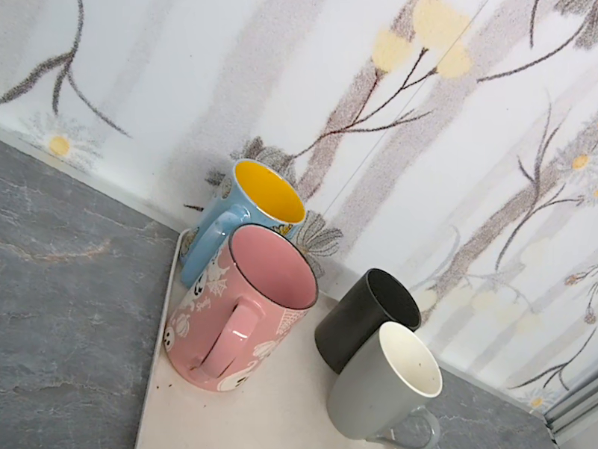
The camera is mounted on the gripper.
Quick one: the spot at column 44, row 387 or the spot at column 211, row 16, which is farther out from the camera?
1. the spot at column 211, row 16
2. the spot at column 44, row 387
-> 1. the spot at column 211, row 16
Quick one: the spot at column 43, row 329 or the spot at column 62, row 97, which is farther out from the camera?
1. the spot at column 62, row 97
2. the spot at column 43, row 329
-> 1. the spot at column 62, row 97
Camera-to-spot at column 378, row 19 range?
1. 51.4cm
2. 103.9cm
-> 1. 51.4cm
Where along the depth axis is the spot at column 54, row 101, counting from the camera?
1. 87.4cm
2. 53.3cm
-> 2. 53.3cm
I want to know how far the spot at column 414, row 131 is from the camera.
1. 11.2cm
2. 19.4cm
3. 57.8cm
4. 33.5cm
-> 3. 57.8cm
